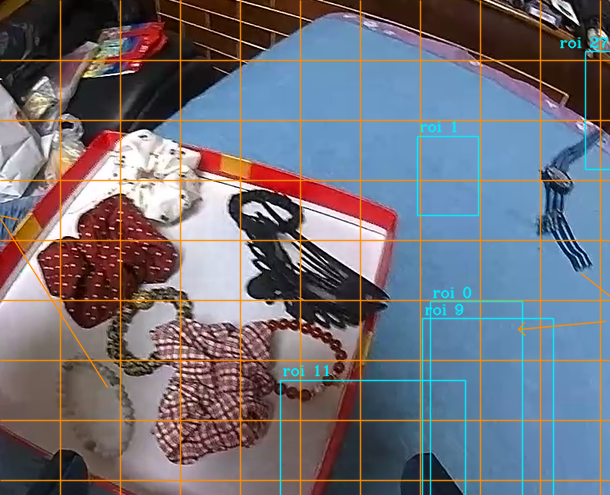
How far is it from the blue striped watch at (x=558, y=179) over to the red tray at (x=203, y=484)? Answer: 48.0 centimetres
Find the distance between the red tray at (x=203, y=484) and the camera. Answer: 24.1 centimetres
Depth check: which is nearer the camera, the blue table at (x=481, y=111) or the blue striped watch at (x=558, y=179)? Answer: The blue striped watch
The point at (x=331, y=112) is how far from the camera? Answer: 50.0 centimetres
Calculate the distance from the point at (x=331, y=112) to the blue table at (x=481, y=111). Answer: 20.8 centimetres
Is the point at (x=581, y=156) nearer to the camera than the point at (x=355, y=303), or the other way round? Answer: The point at (x=355, y=303)
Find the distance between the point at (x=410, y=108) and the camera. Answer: 52.8 centimetres
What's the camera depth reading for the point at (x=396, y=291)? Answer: 35.6 centimetres
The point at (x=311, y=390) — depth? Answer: 28.7 centimetres
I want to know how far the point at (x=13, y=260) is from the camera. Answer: 30.2 centimetres
